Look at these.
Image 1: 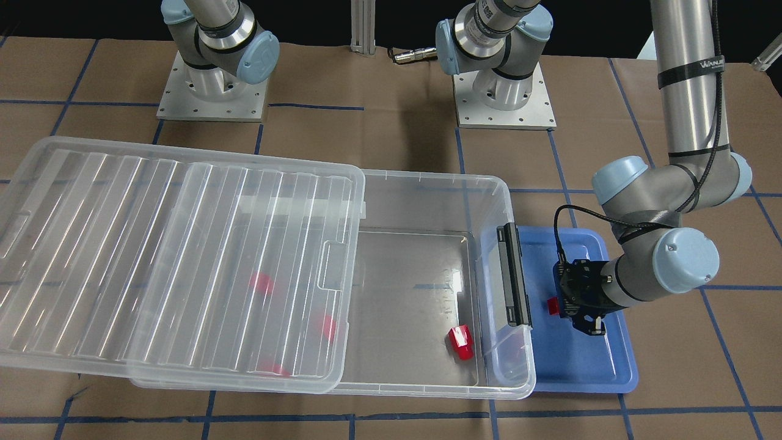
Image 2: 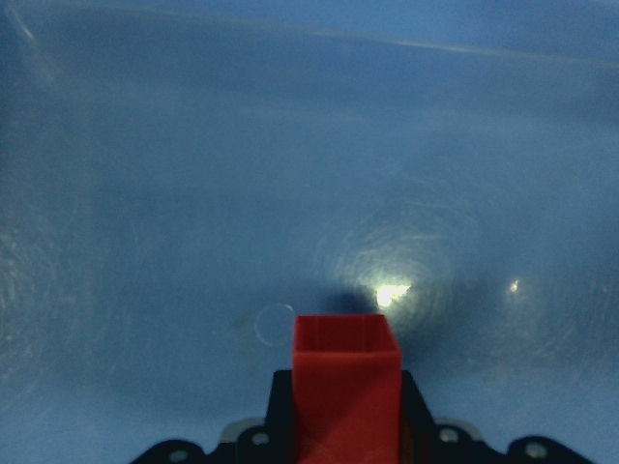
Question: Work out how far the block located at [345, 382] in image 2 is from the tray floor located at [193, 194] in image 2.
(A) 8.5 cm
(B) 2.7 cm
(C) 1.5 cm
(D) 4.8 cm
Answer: A

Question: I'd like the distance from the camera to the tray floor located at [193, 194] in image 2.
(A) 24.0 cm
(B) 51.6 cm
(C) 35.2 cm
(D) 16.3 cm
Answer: D

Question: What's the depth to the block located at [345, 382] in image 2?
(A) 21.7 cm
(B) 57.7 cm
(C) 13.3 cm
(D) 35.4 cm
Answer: C

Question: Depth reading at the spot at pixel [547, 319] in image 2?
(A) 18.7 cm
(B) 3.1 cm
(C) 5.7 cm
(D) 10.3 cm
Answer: A

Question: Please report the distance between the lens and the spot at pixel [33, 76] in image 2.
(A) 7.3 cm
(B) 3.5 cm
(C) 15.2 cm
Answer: C

